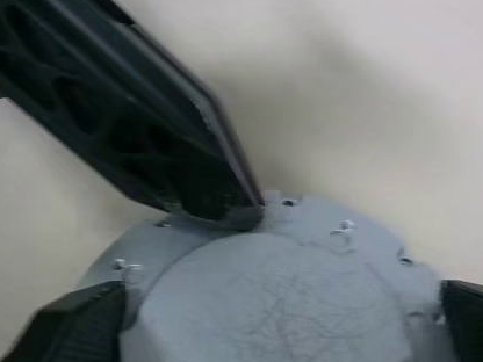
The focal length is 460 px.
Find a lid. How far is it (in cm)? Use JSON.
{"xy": [42, 31], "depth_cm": 8.1}
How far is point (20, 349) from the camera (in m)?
0.07
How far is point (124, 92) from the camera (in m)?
0.08
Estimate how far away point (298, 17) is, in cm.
18.9
